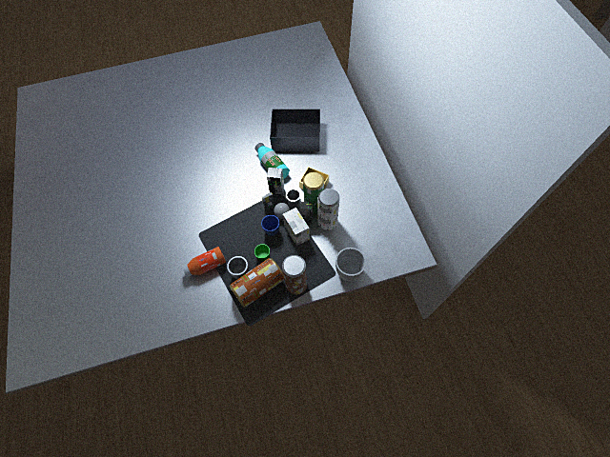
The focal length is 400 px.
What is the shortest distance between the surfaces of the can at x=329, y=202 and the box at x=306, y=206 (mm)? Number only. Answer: 17
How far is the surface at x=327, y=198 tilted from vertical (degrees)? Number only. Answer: 89
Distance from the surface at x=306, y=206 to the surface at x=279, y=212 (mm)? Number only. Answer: 81
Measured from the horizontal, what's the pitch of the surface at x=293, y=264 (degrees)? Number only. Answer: 0
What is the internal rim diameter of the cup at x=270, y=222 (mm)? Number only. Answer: 43
